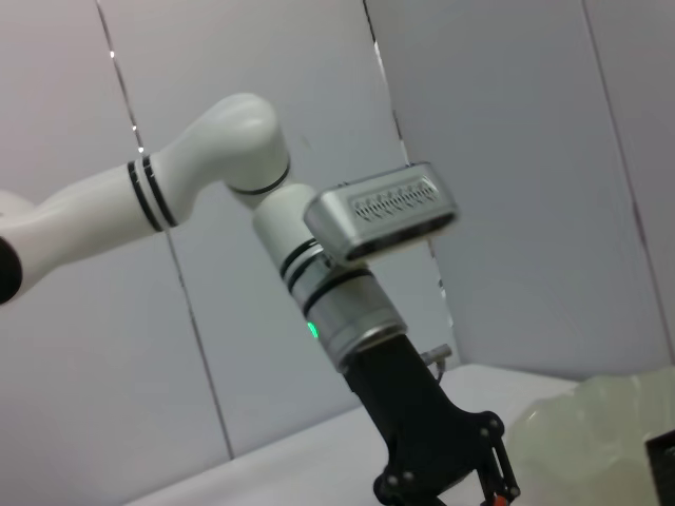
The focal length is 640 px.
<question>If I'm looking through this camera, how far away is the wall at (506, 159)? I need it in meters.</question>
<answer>Roughly 0.856 m from the viewpoint.</answer>
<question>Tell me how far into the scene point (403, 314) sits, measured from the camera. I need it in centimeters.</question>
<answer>It's about 104.4 cm away.</answer>
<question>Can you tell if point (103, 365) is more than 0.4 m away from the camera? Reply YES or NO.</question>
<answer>YES.</answer>
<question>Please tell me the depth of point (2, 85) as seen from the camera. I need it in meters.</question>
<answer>I'd say 0.833 m.</answer>
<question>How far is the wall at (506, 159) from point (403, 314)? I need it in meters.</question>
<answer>Approximately 0.317 m.</answer>
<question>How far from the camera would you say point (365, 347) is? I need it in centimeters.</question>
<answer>Around 46.1 cm.</answer>
